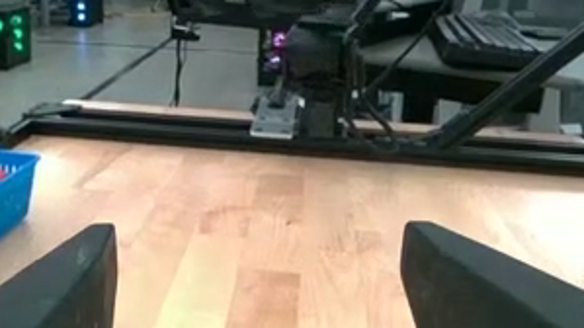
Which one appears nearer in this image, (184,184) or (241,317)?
(241,317)

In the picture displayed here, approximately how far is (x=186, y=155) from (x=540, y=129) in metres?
0.531

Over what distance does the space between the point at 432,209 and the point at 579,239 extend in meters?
0.126

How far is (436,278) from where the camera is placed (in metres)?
0.098

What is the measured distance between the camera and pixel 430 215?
2.080ft

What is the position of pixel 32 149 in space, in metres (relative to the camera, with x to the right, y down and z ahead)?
(-0.311, -0.017, 0.720)

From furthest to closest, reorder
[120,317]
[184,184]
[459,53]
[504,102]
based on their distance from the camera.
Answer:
1. [459,53]
2. [504,102]
3. [184,184]
4. [120,317]

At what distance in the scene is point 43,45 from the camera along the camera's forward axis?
480.2 centimetres

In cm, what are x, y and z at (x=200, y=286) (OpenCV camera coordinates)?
(-7.1, 9.1, 47.6)

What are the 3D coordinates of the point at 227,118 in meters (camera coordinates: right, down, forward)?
(-0.088, -0.061, 0.836)

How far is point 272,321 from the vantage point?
0.442 m

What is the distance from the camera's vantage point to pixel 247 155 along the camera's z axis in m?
0.751

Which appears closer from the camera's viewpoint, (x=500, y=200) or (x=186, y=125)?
(x=500, y=200)

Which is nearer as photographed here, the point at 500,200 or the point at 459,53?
the point at 500,200

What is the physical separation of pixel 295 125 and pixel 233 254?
0.968 feet

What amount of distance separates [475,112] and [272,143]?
235mm

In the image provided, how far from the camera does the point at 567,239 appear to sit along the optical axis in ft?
1.990

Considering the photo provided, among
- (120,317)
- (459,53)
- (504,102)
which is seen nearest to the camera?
(120,317)

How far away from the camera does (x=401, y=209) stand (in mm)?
638

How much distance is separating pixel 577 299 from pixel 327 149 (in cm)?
68.4

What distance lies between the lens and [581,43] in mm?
733

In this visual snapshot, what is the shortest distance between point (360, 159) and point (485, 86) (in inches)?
11.98

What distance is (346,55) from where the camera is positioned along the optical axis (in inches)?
29.21
